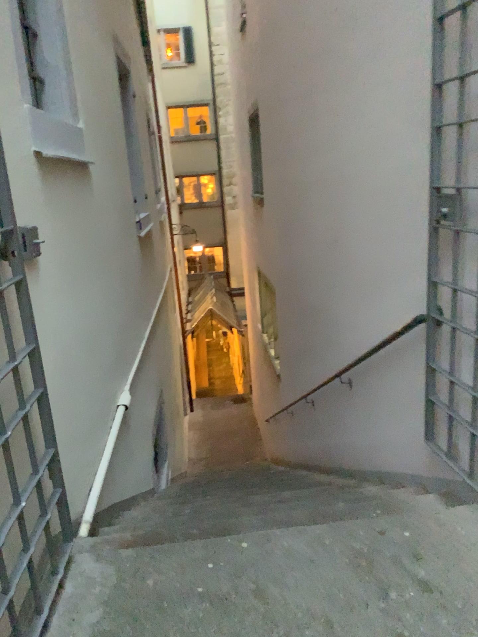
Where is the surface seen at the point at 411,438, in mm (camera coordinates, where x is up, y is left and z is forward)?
(-668, -913, 2758)

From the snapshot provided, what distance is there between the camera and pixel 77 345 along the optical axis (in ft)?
8.30

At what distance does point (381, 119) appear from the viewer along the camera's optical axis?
2723 millimetres

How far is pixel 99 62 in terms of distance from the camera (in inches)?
149

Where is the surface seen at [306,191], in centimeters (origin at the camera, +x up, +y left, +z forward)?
(101, -58, 440)

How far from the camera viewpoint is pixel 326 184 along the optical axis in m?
3.88

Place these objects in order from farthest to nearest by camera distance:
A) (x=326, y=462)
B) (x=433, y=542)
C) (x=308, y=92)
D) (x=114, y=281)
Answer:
1. (x=326, y=462)
2. (x=308, y=92)
3. (x=114, y=281)
4. (x=433, y=542)

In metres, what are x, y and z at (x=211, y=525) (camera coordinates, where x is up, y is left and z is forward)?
(-0.86, 0.11, 2.10)

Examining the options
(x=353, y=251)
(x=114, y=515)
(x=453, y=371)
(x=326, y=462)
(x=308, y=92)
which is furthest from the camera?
(x=326, y=462)

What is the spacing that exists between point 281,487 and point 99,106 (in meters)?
2.85

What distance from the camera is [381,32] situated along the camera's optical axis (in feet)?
8.50

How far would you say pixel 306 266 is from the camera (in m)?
4.71

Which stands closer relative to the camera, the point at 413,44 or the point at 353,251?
the point at 413,44

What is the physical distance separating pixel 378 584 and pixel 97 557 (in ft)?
3.12

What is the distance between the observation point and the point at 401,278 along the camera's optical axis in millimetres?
2674

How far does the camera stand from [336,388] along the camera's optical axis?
427 cm

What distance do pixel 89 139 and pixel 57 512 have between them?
2364 millimetres

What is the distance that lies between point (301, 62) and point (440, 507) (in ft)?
11.4

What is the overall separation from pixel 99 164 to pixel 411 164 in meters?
2.04

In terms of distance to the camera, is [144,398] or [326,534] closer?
[326,534]

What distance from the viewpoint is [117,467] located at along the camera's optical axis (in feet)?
12.1

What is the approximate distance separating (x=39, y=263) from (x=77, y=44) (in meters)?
1.90
